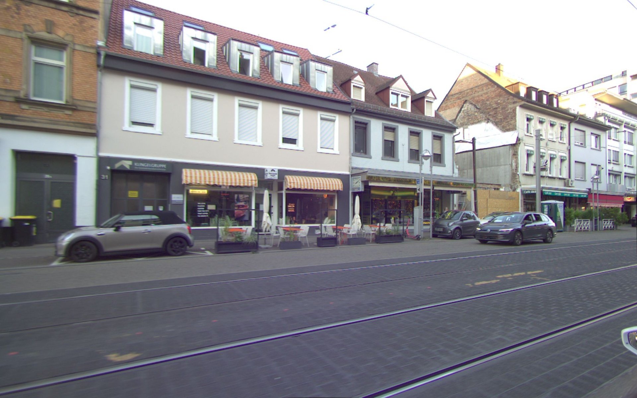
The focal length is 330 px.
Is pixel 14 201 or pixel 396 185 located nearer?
pixel 14 201

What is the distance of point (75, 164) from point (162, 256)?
6080 mm

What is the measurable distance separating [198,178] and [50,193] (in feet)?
17.7

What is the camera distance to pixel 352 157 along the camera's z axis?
1954 centimetres

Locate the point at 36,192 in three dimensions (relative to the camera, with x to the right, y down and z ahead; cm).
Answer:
(-1080, -34, 1242)

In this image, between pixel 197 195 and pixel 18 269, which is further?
pixel 197 195

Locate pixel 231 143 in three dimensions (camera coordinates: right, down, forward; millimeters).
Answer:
(-4325, -2713, 15861)

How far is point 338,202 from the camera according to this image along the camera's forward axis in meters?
19.0

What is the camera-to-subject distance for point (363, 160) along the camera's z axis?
65.4 ft

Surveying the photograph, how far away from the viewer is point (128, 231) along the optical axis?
392 inches

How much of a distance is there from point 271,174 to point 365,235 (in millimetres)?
5750

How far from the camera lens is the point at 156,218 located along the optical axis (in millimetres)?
11671

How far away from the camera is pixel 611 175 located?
40081 mm

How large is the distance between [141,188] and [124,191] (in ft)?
2.09

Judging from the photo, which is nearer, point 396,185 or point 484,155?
point 396,185

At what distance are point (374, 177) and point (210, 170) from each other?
8691mm

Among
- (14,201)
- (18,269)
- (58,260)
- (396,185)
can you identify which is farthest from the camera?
(396,185)

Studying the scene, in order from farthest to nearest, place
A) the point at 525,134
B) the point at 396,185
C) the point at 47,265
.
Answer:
1. the point at 525,134
2. the point at 396,185
3. the point at 47,265

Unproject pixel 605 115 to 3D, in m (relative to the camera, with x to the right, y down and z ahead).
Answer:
(32.82, -9.47, 37.63)

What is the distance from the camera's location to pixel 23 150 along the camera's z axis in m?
12.3

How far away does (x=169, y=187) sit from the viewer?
14423mm

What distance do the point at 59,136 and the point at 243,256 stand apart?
348 inches

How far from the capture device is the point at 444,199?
24.1 metres
